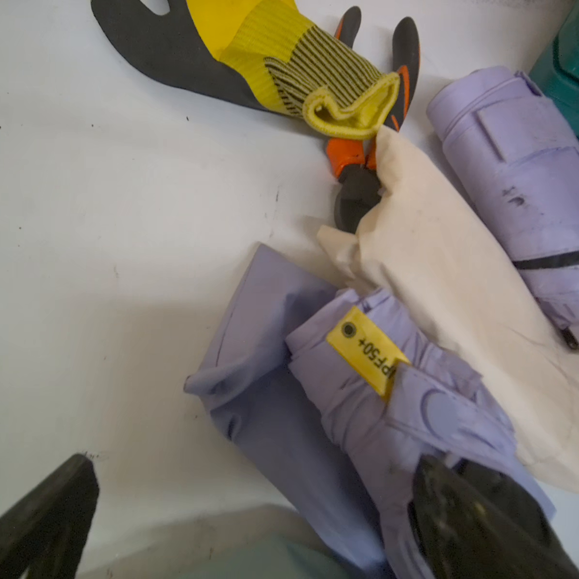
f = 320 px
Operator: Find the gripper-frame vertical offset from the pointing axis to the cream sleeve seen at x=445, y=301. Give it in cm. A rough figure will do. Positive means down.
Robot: -2
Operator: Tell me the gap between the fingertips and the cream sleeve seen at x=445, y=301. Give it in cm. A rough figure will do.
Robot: 10
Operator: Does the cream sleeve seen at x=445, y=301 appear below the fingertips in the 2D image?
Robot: no
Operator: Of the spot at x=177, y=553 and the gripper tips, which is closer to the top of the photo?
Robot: the gripper tips
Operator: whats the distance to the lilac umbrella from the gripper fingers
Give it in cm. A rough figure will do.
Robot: 5
